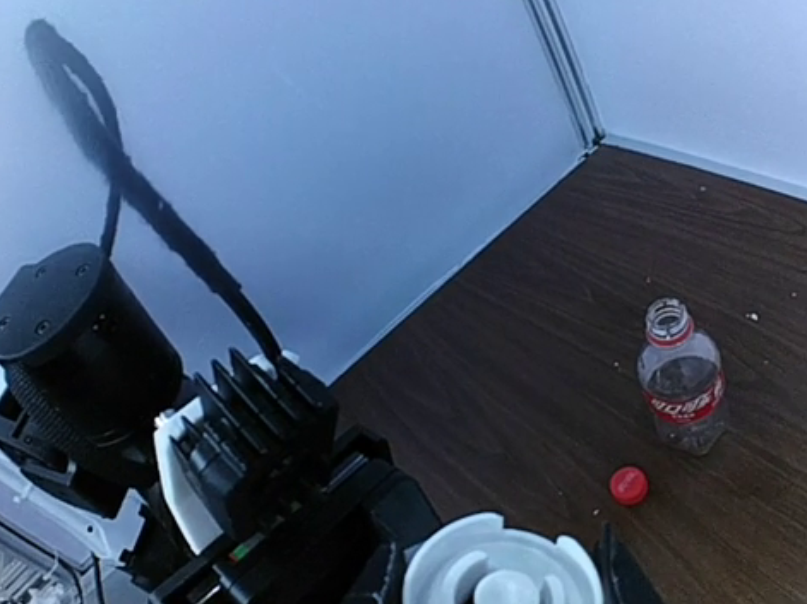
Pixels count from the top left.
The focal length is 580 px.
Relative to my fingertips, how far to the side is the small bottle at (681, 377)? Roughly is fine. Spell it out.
Right five inches.

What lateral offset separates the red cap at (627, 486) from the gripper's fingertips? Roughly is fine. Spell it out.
Right four inches.

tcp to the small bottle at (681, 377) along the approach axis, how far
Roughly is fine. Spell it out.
Ten inches.

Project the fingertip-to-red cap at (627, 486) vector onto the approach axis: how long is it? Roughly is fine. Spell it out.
Ten inches.

